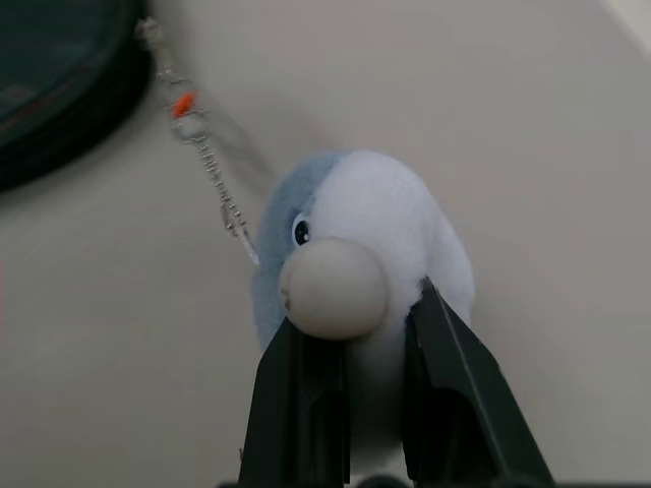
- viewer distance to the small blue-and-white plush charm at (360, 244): 7.0cm
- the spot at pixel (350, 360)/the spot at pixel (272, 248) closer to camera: The spot at pixel (350, 360)
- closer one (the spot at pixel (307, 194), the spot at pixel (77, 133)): The spot at pixel (307, 194)
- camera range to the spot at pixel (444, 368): 6.2cm
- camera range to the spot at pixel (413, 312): 7.1cm
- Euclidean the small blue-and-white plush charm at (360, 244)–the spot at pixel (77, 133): 15.0cm
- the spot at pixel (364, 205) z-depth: 7.8cm
